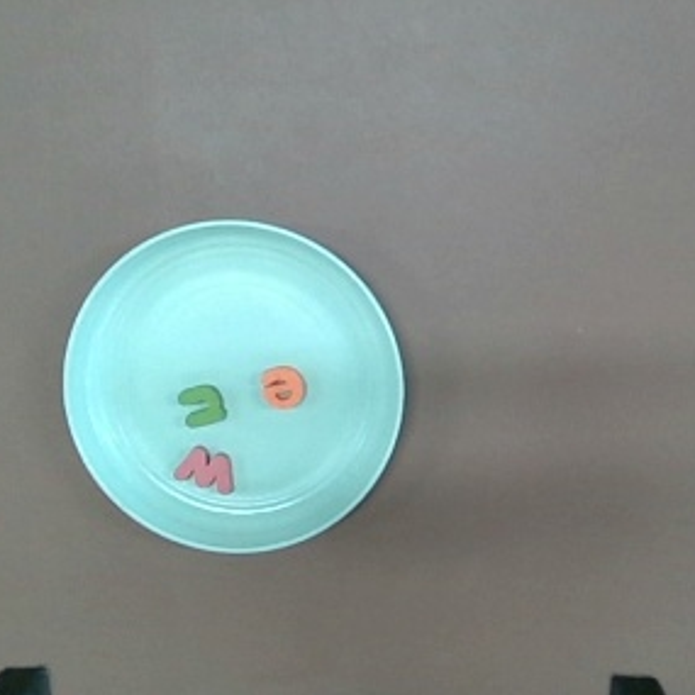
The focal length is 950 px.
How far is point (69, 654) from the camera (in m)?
0.605
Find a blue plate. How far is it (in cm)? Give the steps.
Location: (235, 384)
Edge pixels: (64, 387), (403, 387)
Span in pixels = 403 - 64 = 339 px
Real span ≈ 19.8 cm
Depth = focal length · real span / span in pixels = 950 · 19.8 / 339 = 55.5 cm
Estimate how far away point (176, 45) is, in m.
0.541
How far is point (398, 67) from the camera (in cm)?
54.2
